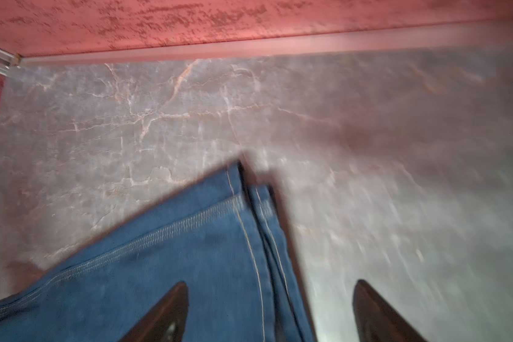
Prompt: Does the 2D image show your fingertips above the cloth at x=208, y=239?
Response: no

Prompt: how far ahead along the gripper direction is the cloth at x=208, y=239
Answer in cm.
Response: 9.7

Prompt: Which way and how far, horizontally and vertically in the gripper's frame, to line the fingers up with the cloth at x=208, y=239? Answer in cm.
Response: left by 5.6 / down by 5.7

